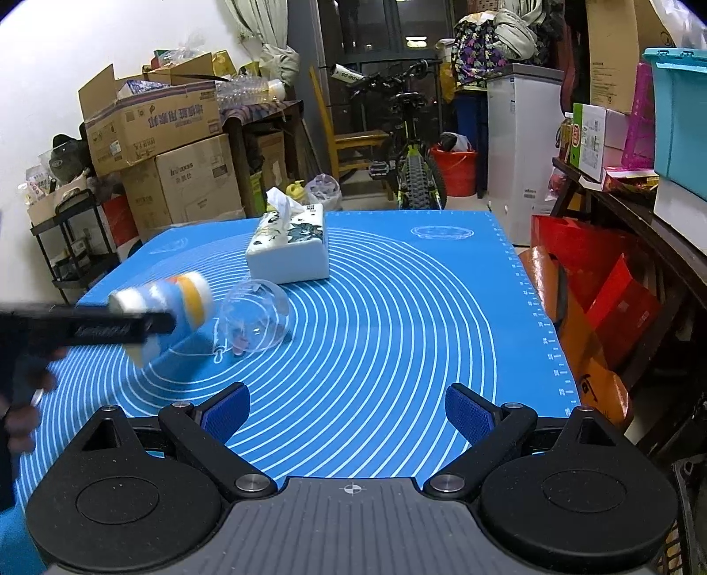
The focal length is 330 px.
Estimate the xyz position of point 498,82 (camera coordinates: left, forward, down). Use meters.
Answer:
(-0.694, 1.173, -1.076)

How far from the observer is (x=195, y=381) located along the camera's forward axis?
0.265 meters

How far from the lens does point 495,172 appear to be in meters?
1.532

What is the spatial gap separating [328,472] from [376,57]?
326.3 cm

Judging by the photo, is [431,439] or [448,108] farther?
[448,108]

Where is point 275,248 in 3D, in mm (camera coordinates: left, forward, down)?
(84, 352, -68)

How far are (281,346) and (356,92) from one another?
127.9 centimetres

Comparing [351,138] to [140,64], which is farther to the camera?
[351,138]

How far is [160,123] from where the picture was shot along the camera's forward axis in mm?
829

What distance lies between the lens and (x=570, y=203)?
94.9cm

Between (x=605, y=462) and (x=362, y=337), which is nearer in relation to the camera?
(x=605, y=462)

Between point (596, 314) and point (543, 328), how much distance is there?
1.744 feet

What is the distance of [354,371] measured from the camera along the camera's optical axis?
25.8cm

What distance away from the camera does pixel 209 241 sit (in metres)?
0.543

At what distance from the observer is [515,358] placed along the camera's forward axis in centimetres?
24.7

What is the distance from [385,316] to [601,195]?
2.390 feet

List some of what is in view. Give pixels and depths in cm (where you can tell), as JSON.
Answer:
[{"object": "tissue box", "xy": [290, 254], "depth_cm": 35.8}, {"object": "blue mat", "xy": [398, 310], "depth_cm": 31.8}, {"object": "clear plastic cup", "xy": [254, 321]}]

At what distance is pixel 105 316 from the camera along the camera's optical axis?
0.145m
